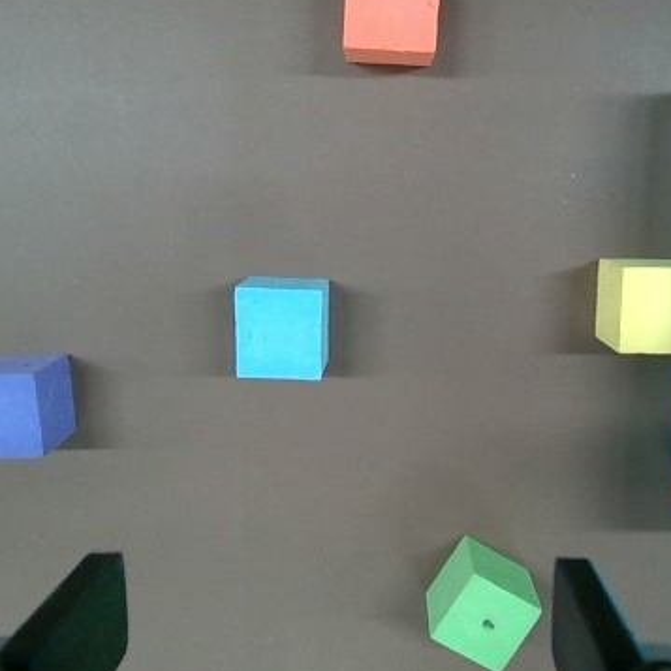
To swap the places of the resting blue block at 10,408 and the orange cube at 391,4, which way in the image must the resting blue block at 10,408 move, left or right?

right

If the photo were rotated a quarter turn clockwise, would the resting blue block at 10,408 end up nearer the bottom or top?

top

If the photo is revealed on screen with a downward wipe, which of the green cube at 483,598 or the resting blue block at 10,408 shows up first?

the resting blue block

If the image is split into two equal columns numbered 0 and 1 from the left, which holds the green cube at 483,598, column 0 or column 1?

column 1

